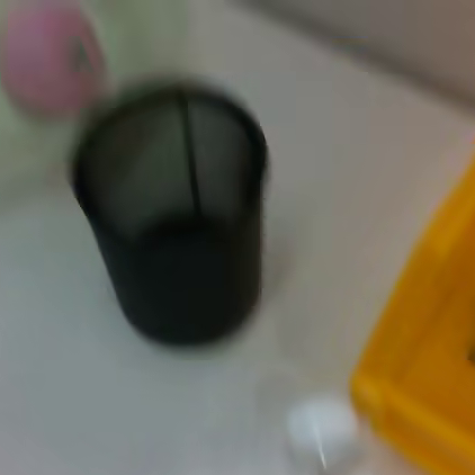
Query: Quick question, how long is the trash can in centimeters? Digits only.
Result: 12.8
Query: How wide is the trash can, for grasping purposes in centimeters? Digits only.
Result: 7.5
